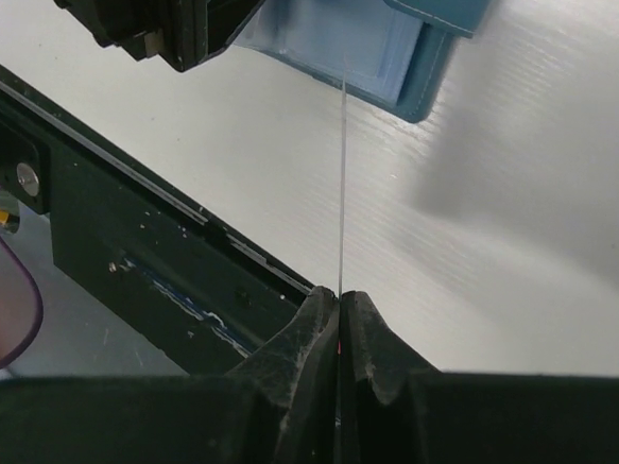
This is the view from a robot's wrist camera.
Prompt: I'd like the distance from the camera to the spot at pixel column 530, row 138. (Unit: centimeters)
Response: Roughly 17.9 cm

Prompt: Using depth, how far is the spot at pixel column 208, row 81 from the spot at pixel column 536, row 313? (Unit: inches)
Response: Roughly 8.3 in

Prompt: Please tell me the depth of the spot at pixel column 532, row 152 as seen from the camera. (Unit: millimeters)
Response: Roughly 180 mm

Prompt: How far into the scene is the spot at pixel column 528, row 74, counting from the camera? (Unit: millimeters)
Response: Roughly 171 mm

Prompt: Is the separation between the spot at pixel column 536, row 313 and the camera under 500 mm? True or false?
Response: True

